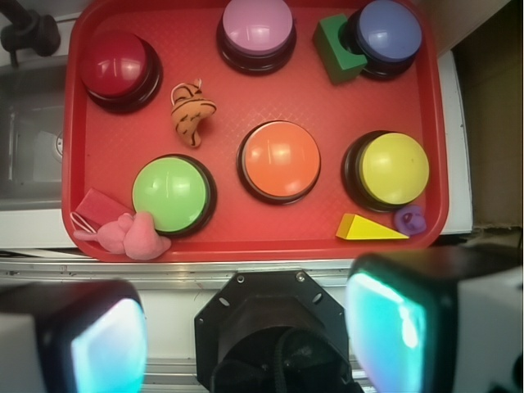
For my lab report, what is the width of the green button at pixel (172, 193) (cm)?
7cm
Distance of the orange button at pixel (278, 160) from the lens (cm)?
26cm
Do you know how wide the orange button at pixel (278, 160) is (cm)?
8cm
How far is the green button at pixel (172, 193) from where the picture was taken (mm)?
255mm
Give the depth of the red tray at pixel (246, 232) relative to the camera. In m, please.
0.29m
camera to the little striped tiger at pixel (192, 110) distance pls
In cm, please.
25cm
